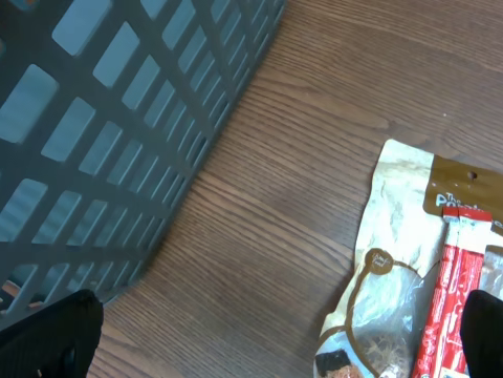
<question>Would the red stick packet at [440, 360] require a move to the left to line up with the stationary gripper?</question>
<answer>yep</answer>
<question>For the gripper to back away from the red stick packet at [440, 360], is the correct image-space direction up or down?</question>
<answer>up</answer>
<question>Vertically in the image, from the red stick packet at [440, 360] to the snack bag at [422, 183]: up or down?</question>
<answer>up</answer>
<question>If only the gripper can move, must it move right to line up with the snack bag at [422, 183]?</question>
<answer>yep</answer>
